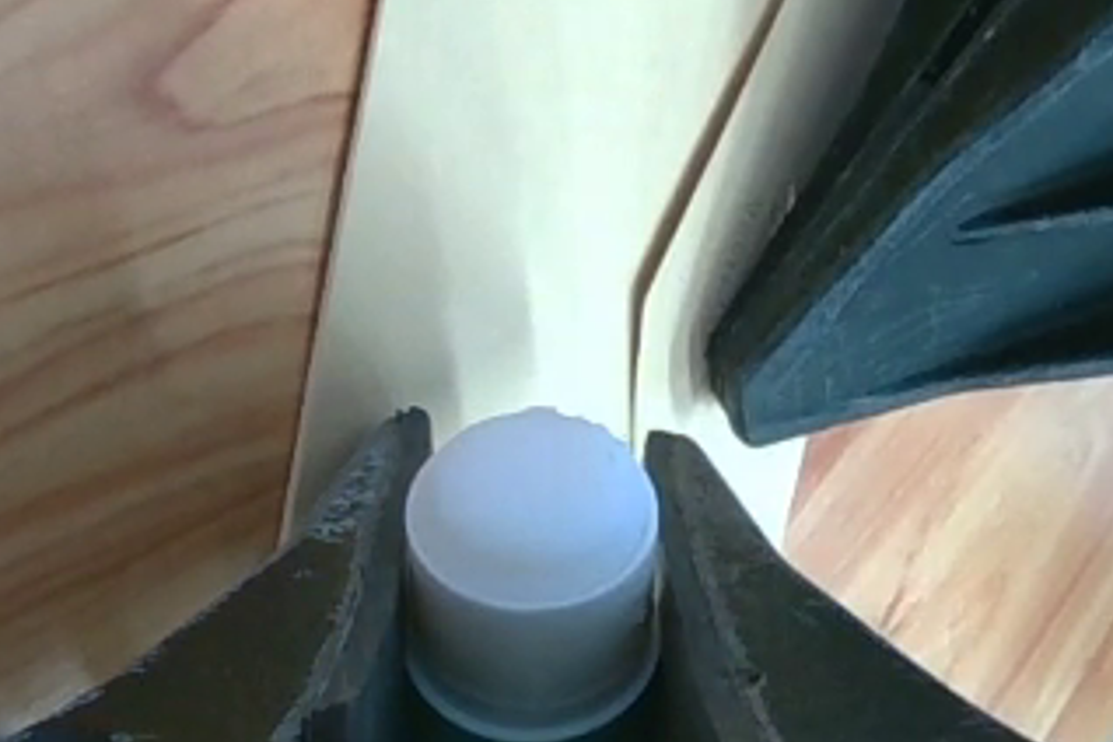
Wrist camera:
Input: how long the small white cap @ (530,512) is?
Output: Roughly 24 millimeters.
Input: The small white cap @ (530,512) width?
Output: Roughly 17 millimeters.
